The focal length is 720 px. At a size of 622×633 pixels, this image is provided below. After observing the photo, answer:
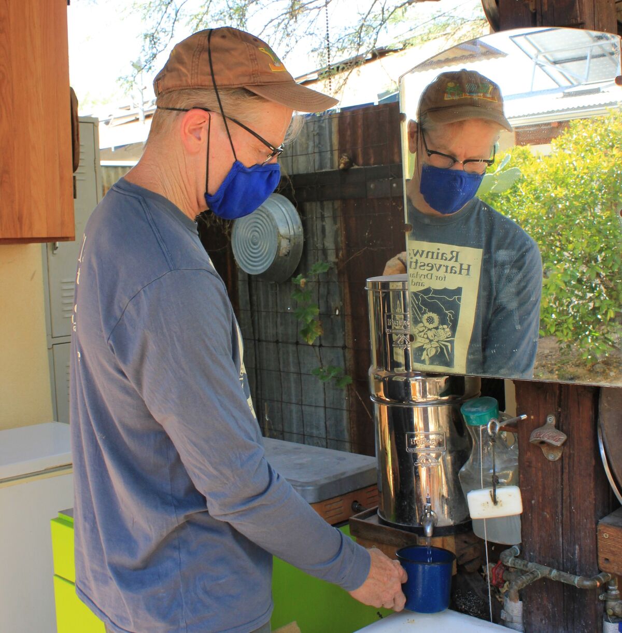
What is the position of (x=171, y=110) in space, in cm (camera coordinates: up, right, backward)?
(37, -25, -131)

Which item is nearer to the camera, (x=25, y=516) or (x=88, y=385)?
(x=88, y=385)

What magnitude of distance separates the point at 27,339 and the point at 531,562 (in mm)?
2492

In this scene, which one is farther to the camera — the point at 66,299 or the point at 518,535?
the point at 66,299

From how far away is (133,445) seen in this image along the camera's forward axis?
1.25 metres

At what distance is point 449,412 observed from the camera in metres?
1.71

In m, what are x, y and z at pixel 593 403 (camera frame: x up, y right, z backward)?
(-0.18, 0.59, -1.51)

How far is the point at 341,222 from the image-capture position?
14.6 ft

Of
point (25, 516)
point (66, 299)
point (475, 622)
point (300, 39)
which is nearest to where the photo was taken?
point (475, 622)

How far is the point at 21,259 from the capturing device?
3262mm

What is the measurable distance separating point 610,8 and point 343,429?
3.28m

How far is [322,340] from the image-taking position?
15.1 feet

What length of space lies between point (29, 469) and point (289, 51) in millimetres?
3361

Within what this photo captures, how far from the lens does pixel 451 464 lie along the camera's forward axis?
1.71 m

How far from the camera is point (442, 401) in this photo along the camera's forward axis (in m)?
1.70

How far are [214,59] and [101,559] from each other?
938 mm

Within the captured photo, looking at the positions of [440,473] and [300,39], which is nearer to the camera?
[440,473]

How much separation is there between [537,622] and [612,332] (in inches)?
27.7

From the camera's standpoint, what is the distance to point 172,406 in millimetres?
1153

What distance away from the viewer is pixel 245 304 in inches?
203

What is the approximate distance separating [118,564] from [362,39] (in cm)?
408

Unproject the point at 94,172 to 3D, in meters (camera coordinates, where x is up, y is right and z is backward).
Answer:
(0.81, -1.23, -4.08)

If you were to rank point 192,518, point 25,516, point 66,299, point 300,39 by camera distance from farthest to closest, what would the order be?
point 300,39, point 66,299, point 25,516, point 192,518
